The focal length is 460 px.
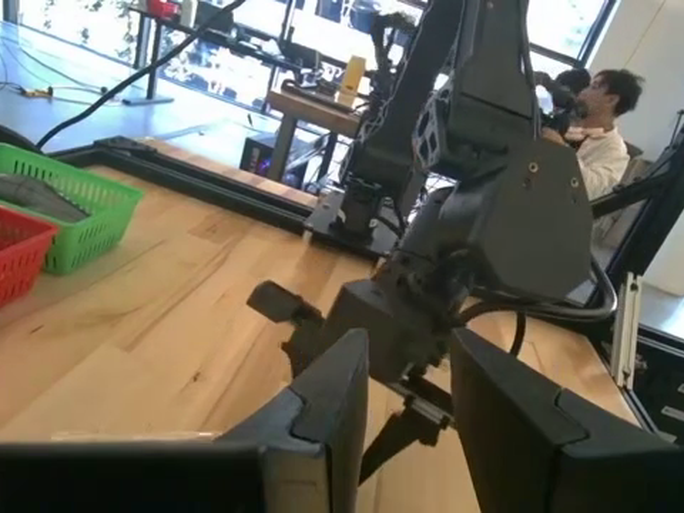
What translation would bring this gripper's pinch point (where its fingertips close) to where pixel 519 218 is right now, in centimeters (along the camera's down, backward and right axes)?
(-3.8, -10.5, 6.7)

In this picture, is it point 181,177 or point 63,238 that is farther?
point 181,177

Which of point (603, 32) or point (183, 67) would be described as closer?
point (603, 32)

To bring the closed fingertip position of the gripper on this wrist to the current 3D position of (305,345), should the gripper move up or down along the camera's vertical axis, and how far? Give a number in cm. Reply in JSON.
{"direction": "down", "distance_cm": 3.4}

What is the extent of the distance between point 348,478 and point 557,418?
0.032m

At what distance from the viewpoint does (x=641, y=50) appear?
10.937 ft

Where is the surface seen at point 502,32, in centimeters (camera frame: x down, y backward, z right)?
(-13.2, -26.5, 9.5)

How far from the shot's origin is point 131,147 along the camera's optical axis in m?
0.699

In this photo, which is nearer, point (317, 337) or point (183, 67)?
point (317, 337)

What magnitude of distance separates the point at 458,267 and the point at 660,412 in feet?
1.953

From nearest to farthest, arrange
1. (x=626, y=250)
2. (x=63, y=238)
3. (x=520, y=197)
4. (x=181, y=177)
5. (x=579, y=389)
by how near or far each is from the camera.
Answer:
(x=520, y=197) < (x=63, y=238) < (x=579, y=389) < (x=626, y=250) < (x=181, y=177)

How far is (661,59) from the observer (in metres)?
3.323

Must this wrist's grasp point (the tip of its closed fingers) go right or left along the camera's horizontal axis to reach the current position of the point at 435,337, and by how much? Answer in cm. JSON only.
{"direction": "right", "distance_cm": 3.0}

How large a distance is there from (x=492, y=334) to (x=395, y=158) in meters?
0.244

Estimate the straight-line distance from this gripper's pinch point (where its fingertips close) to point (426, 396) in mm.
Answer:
178

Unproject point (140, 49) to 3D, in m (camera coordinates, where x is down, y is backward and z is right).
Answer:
(-1.865, -4.272, -1.804)

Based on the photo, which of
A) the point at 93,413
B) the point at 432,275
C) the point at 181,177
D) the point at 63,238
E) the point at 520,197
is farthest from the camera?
the point at 181,177

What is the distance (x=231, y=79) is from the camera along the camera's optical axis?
4.189 metres

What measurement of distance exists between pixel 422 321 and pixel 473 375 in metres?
0.148

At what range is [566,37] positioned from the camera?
3.531 meters

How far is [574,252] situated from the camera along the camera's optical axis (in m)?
0.214

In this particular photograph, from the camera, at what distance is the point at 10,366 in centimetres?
31.1

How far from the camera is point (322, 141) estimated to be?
2.859m

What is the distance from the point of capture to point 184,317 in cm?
40.8

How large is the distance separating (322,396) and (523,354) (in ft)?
1.682

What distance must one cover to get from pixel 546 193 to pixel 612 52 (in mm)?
4029

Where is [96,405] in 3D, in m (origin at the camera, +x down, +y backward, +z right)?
(0.095, -0.301, -0.155)
